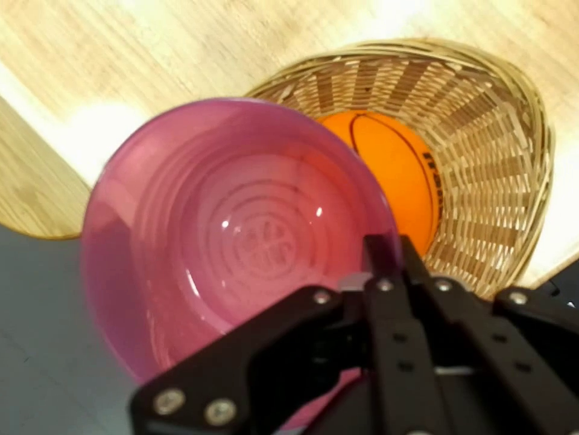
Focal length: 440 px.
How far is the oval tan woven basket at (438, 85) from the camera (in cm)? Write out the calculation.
Actual span ≈ 12.3 cm
Edges: (346, 47), (540, 231)
Apparent span = √((540 - 346)² + (231 - 47)²) = 267 px
Distance = focal length · actual span / apparent span = 440 · 12.3 / 267 = 20.3 cm
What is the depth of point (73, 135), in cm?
30.4
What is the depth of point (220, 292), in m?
0.196
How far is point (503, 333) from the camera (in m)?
0.097
